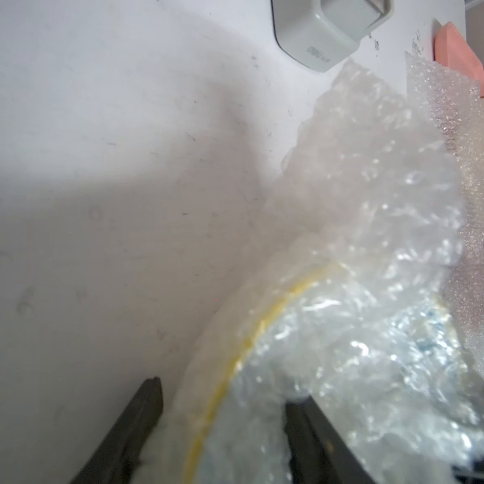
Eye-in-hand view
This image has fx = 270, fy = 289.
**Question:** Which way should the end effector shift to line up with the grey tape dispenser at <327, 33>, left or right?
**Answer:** right

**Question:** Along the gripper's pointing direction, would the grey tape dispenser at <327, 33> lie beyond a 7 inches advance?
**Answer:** no

